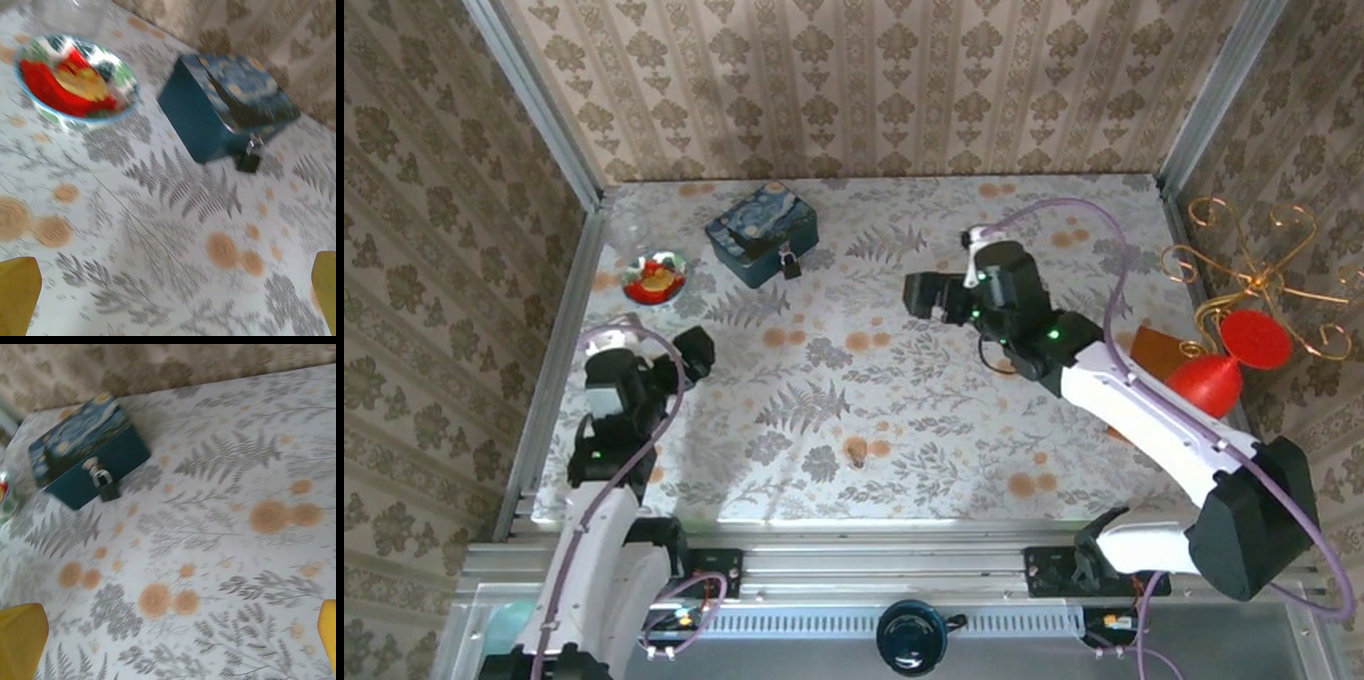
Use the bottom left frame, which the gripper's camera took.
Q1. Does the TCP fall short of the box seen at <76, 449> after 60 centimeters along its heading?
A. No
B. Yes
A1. A. No

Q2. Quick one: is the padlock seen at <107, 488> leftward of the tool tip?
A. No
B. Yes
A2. B. Yes

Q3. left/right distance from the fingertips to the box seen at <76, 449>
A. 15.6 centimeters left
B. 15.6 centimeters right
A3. A. 15.6 centimeters left

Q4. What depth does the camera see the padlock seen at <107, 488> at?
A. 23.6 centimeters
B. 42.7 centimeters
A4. B. 42.7 centimeters

